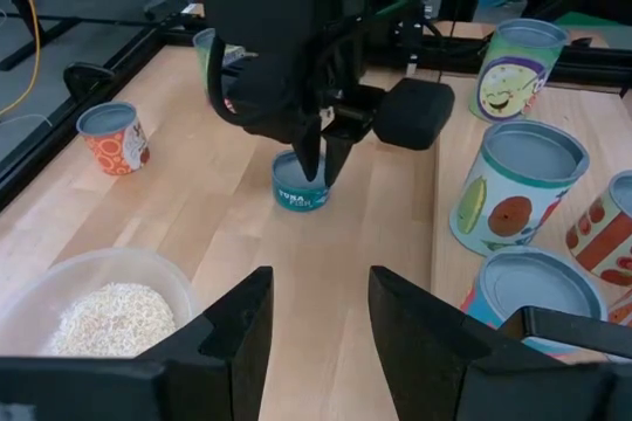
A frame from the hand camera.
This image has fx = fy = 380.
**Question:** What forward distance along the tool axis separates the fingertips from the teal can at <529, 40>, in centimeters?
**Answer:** approximately 30.2 cm

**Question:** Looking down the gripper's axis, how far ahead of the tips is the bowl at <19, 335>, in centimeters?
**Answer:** approximately 13.6 cm

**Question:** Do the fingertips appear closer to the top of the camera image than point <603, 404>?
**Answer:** yes

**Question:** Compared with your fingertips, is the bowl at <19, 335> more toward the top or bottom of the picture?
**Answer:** bottom

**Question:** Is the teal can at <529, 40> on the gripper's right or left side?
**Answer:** right

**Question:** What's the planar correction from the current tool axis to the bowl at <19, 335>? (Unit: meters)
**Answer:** left by 0.209 m and down by 0.126 m

